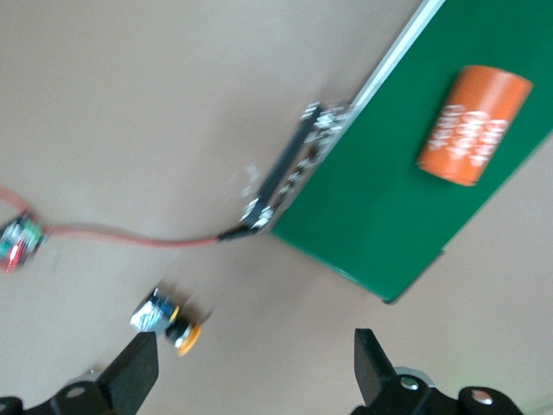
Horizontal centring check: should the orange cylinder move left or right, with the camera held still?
left
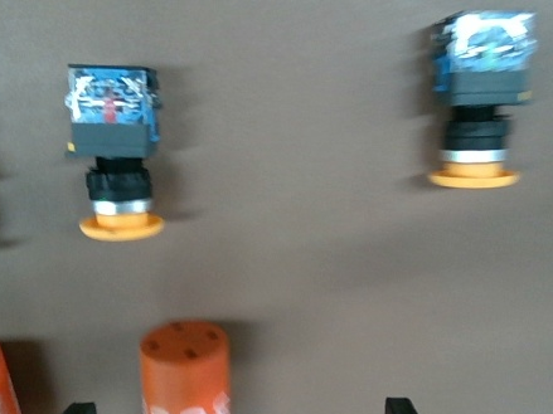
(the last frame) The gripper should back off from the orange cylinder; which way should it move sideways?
right
